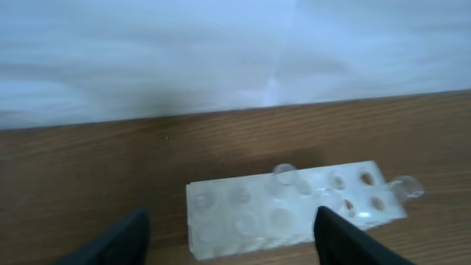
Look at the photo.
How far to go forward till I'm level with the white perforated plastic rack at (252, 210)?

Estimated 0.076 m.

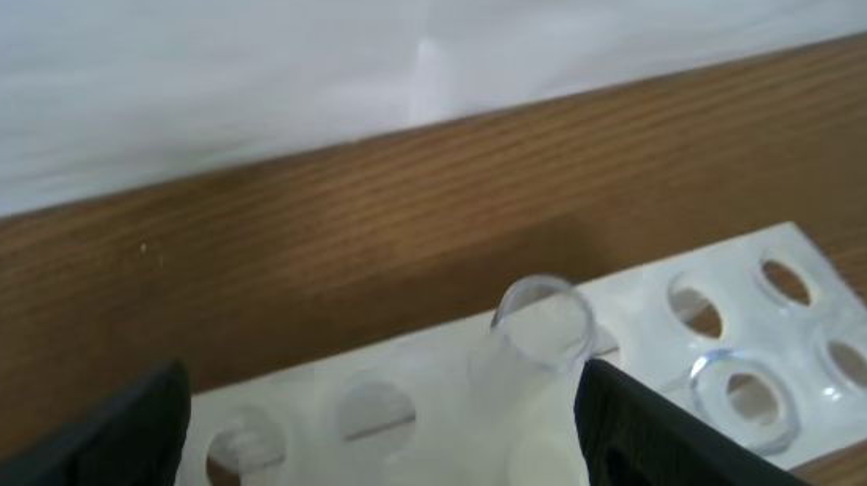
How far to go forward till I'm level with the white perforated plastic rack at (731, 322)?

Estimated 0.038 m.

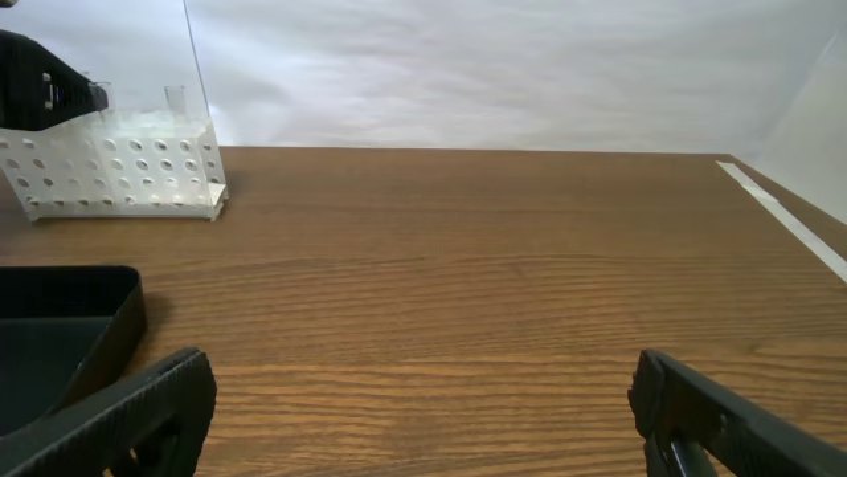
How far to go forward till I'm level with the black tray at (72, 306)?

Estimated 0.149 m.

